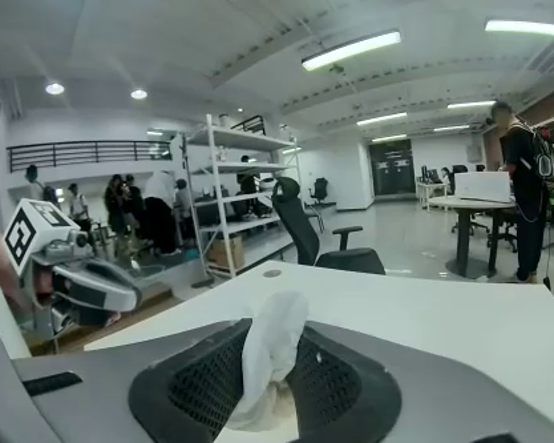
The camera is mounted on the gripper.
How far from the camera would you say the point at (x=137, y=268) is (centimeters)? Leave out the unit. 233.0
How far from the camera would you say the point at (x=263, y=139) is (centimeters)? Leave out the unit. 284.1
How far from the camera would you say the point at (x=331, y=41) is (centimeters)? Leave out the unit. 199.7
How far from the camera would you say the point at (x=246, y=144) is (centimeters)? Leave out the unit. 300.7
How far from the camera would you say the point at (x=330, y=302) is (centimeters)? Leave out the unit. 40.3
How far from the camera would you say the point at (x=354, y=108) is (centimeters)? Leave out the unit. 451.3
